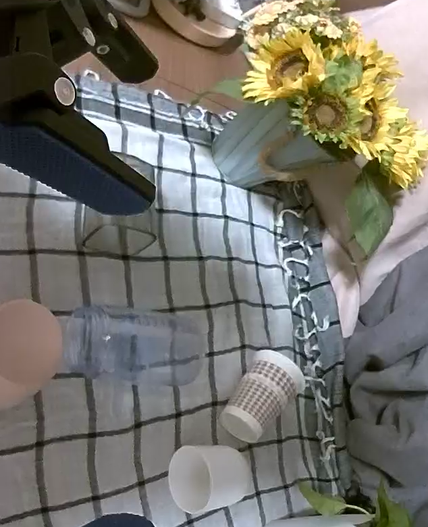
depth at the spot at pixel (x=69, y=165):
9.1 cm
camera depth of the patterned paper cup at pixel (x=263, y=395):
43.7 cm
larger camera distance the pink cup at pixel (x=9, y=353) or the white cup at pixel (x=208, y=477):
the white cup
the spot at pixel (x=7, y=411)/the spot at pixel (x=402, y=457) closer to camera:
the spot at pixel (x=7, y=411)
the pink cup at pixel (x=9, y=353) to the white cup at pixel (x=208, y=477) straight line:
22.0 cm
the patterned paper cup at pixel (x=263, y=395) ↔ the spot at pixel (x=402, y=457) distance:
19.6 cm
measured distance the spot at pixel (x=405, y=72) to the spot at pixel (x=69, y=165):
58.2 cm
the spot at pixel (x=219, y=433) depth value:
44.8 cm
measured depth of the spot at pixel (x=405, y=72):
51.6 cm
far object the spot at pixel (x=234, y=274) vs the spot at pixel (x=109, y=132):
the spot at pixel (x=234, y=274)
